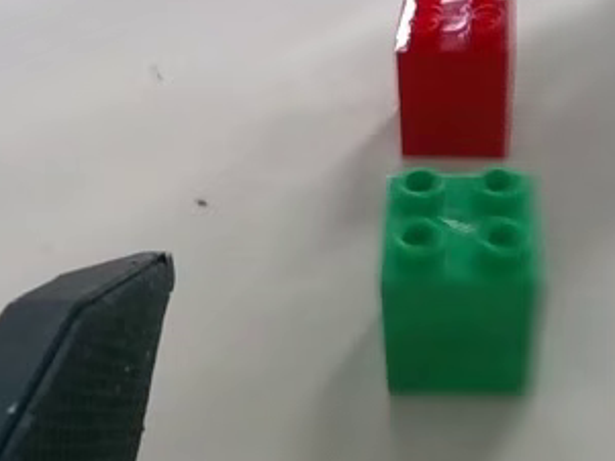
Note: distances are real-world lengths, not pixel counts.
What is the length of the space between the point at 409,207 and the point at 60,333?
4.12 inches

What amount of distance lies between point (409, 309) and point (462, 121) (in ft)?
0.286

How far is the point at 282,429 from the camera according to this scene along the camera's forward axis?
0.174m

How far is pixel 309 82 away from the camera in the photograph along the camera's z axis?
0.899 ft

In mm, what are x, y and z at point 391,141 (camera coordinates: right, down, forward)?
(26, -27, 245)

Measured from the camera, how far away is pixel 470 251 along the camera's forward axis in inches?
6.27

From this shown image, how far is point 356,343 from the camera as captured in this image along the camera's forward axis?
18.9 centimetres

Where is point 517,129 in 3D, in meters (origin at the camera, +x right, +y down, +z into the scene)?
(0.064, -0.031, 0.239)

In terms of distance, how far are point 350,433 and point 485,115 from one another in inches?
4.05

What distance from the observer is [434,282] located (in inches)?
6.09

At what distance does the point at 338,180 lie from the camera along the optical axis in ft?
0.776

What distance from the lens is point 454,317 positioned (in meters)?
0.160

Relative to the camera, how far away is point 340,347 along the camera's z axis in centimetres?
18.8

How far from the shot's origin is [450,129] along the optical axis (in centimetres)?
23.2

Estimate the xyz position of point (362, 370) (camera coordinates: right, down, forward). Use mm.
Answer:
(13, 32, 183)
